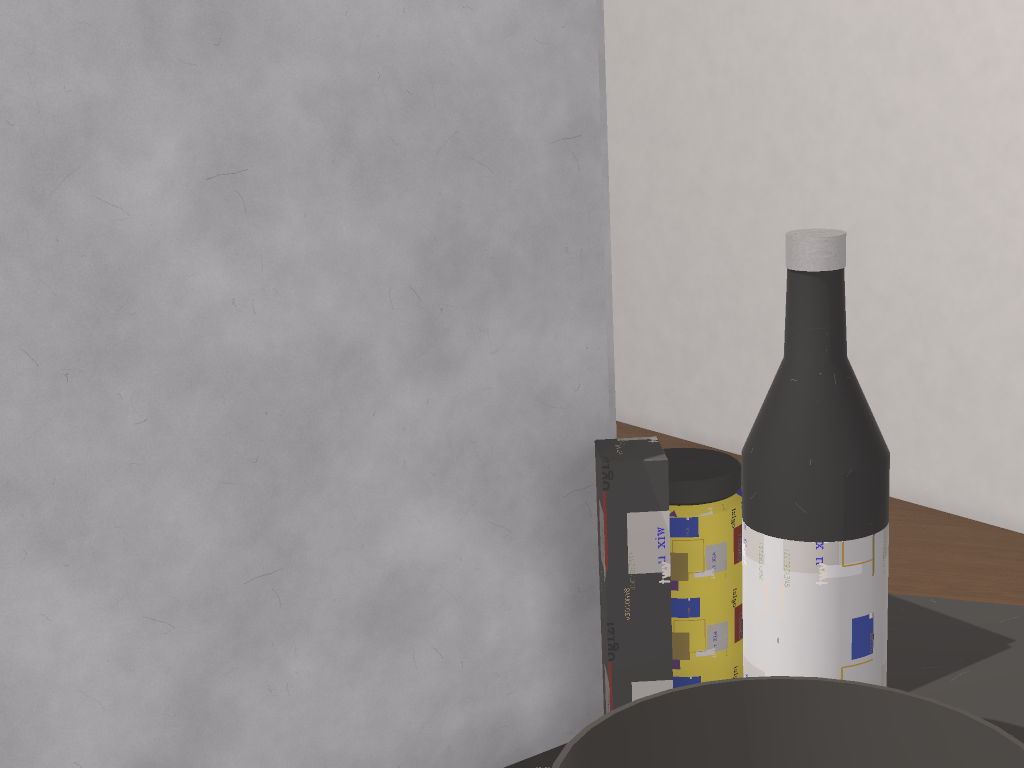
The camera sees the box at x=634, y=568 at a depth of 80.6 cm.
The camera sees the bottle at x=815, y=493 at a depth of 73.8 cm.
The camera sees pixel x=878, y=322 at a depth of 367.9 cm.
